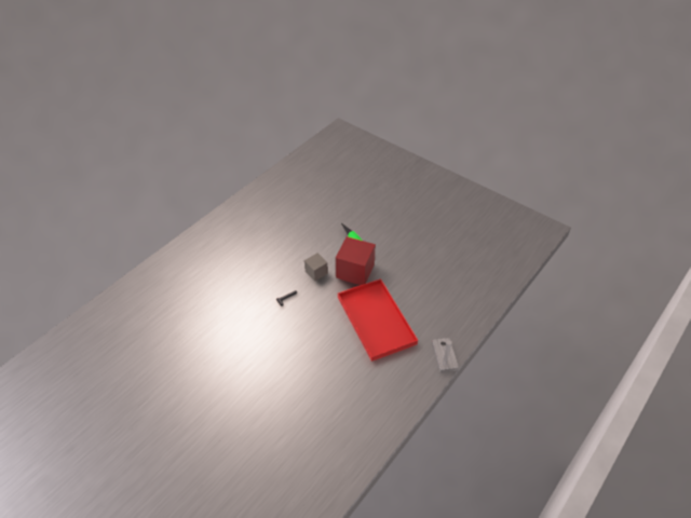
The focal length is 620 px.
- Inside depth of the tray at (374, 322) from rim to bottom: 12 millimetres
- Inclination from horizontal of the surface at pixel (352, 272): 90°
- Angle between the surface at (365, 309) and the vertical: 90°
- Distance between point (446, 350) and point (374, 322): 160 millimetres
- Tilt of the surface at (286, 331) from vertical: 90°
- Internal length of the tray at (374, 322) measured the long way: 151 millimetres
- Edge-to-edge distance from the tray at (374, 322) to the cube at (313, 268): 59 millimetres
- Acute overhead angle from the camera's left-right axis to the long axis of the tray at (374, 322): 67°
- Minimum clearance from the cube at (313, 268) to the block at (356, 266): 18 millimetres
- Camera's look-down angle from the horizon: 48°
